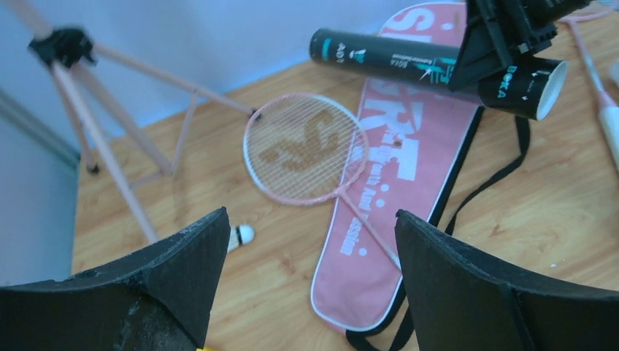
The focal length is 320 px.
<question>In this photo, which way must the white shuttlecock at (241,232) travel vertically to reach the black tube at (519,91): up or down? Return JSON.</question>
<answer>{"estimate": "up"}</answer>
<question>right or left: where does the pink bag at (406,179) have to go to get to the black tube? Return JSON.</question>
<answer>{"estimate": "right"}</answer>
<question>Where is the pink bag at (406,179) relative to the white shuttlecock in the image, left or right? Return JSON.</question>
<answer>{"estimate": "right"}</answer>
